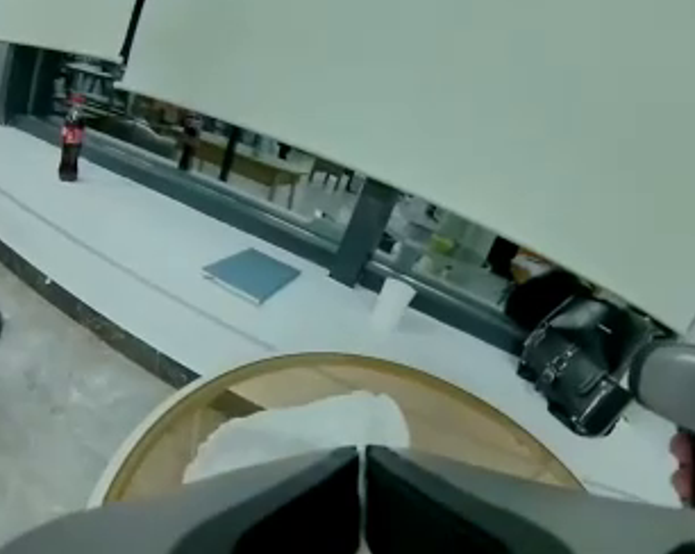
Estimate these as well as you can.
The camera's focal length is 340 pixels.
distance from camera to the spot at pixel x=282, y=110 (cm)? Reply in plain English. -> Measured from the camera, the spot at pixel x=282, y=110 is 75.7 cm away.
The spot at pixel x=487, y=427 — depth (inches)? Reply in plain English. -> The camera sees the spot at pixel x=487, y=427 at a depth of 20.0 in.
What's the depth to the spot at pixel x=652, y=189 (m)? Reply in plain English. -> From the lens, the spot at pixel x=652, y=189 is about 0.607 m away.
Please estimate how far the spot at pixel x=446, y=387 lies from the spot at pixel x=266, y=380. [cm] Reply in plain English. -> The distance separating the spot at pixel x=446, y=387 and the spot at pixel x=266, y=380 is roughly 29.2 cm.
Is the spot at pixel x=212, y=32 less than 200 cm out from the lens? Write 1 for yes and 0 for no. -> 1
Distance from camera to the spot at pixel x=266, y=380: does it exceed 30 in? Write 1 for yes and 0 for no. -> 0
